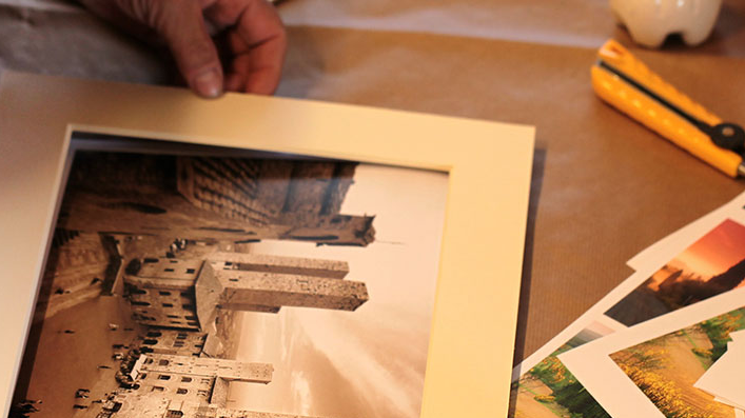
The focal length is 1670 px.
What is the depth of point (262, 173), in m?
1.000
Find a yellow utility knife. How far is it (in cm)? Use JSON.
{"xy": [683, 118], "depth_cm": 101.5}
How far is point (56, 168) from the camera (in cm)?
98.8
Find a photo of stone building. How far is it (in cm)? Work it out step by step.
Pixel: (187, 345)
Edge pixels: (27, 349), (422, 353)
Size in pixels = √((422 - 27)² + (353 - 349)²) = 395 px
Real size ≈ 21.8 cm
Depth = focal length · real size / size in pixels = 1670 · 21.8 / 395 = 92.2 cm
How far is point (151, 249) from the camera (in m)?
0.967
